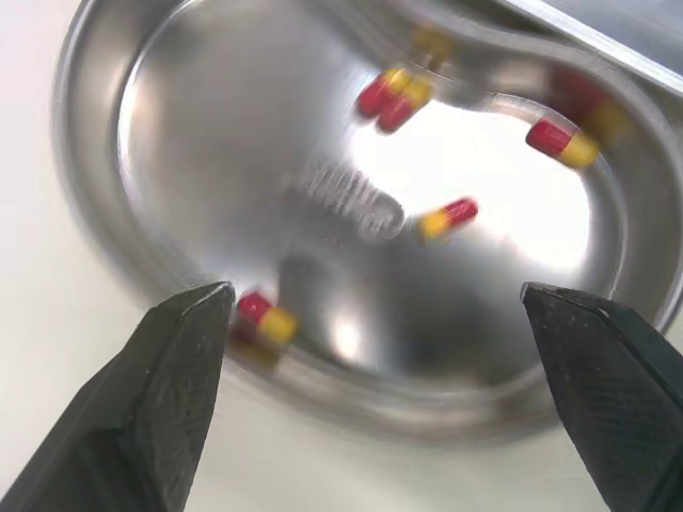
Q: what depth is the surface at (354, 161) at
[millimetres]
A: 136 millimetres
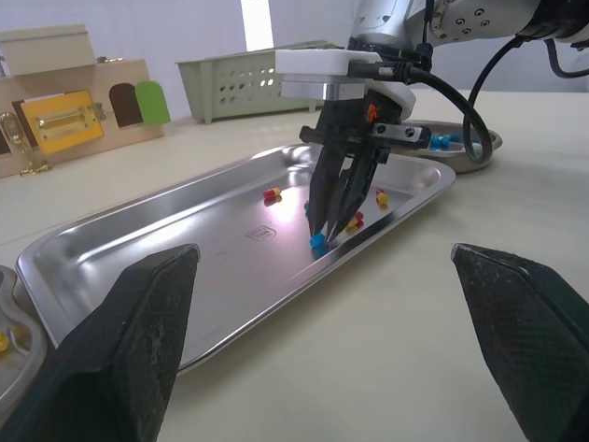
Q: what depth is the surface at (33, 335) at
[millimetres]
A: 181 millimetres
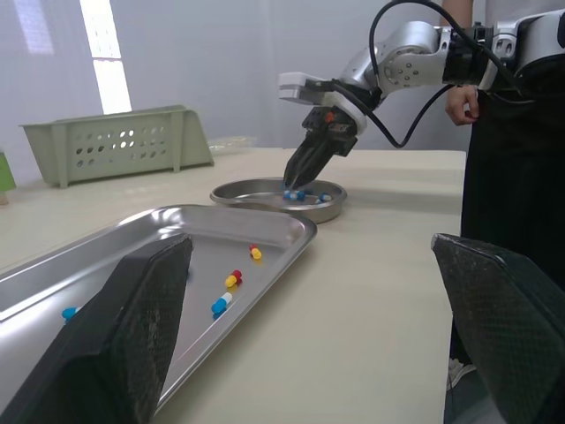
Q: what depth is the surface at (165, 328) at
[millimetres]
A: 78 millimetres
